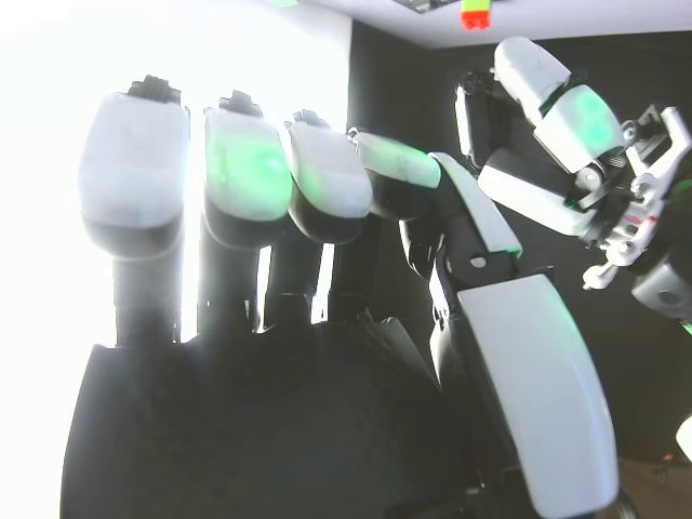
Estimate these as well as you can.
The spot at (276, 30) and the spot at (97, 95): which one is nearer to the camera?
spot at (97, 95)
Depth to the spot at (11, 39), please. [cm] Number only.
27.9
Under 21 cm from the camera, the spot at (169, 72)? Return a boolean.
false
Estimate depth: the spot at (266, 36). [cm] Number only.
44.6
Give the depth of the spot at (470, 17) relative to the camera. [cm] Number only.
41.5
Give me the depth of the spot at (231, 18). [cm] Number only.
40.8
